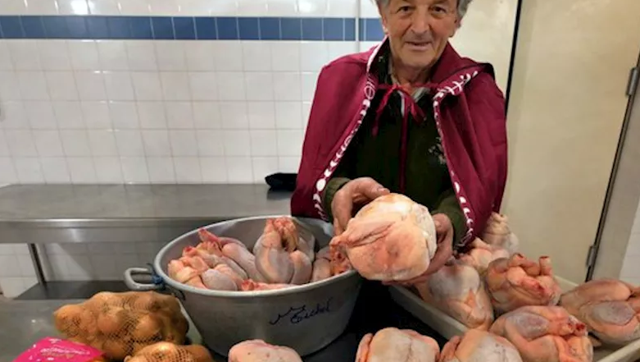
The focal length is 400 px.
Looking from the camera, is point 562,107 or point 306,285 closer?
point 306,285

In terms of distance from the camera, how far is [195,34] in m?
2.50

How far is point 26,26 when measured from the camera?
254 cm

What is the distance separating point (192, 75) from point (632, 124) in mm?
2836

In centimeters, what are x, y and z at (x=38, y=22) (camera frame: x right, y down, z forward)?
(-158, -88, 253)

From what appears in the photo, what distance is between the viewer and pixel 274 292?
2.26 ft

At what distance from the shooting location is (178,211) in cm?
223

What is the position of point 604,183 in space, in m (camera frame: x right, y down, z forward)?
(2.02, 0.02, 2.65)

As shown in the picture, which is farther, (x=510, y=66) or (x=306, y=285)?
(x=510, y=66)

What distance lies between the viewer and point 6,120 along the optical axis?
8.76ft

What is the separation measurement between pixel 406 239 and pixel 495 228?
18.4 inches

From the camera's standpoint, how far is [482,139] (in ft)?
3.27

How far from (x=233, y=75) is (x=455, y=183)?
1.93 m

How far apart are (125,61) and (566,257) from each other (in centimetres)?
330

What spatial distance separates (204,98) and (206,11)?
478mm

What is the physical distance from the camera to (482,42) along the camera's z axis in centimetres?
250

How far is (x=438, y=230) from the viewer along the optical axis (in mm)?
768

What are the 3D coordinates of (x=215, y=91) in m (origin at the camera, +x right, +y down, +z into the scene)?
(-0.63, -0.53, 2.58)

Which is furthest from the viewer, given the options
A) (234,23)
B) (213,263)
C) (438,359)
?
(234,23)

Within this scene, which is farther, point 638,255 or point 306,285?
point 638,255

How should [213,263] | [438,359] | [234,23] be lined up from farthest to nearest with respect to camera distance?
[234,23] > [213,263] > [438,359]

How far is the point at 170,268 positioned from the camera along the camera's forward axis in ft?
2.63

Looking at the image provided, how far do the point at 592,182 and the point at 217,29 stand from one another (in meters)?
2.67
